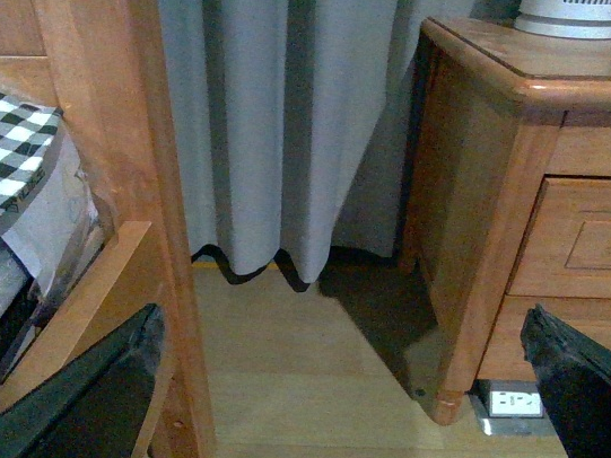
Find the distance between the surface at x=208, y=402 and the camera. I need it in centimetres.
56.6
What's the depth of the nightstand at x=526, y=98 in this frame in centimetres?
38.5
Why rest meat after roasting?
Resting lets the juices settle back through the meat, so less runs out when it is cut.
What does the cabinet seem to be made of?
Brown wood
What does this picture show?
It shows a wooden cabinet with drawers beside a wooden post and rail, with a grey-blue curtain hanging behind them.
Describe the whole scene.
A wooden cabinet with drawers stands on the right, with the base of a round white object on top. On the left are a wooden post and rail, with some checked fabric behind the rail. A grey-blue curtain hangs down to the light floor in the background, and dark gripper fingers show at the lower corners.
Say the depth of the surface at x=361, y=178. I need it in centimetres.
88.0
